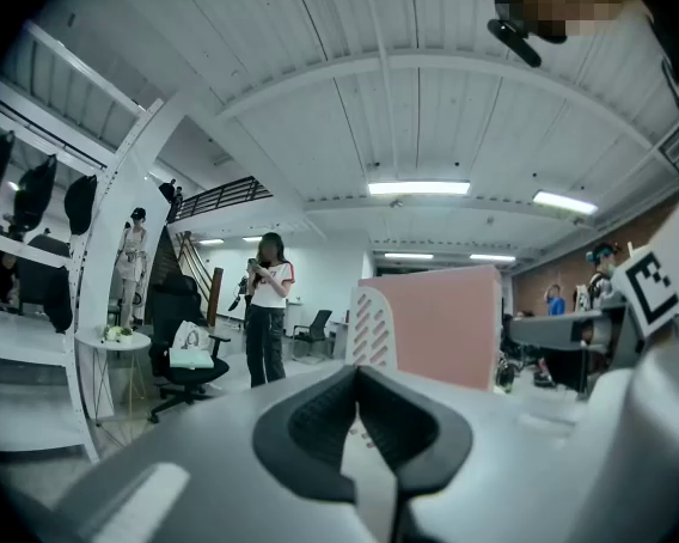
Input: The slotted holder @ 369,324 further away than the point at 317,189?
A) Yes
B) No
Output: B)
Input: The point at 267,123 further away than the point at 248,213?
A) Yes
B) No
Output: B)
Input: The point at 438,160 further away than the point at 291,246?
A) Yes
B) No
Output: B)
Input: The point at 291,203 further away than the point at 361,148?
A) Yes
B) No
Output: A)
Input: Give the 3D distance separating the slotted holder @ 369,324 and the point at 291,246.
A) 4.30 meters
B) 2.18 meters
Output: A)
